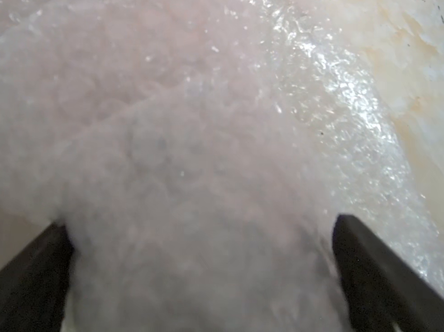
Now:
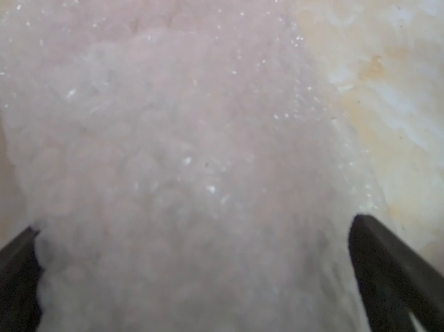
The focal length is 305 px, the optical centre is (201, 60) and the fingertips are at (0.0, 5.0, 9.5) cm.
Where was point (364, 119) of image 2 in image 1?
[409, 139]
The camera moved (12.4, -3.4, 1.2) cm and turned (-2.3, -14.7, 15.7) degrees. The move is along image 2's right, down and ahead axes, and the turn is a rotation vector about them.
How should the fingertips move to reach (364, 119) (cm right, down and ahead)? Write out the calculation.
Match in image 1: (409, 139)
Lens distortion: small
Without the rotation = (409, 139) rotated by (2.3, 14.7, -15.7) degrees = (566, 59)
Parallax in x = 566 − 364 = 202 px
Pixels from centre = 566 − 201 = 365 px
Depth = (focal length × move right − pixels from centre × move ahead) / parallax = (305 × 12.4 − 365 × 1.2) / 202 = (3782 − 438) / 202 = 3344 / 202 = 16.6 cm
Right of the camera ≈ 8.9 cm
Down from the camera ≈ 3.0 cm
Offset = (right, down, depth) − fingertips = (8.9, 3.0, 16.6) − (0.0, 5.0, 9.5) = (8.9, -2.0, 7.1) cm
Between the fingers? no
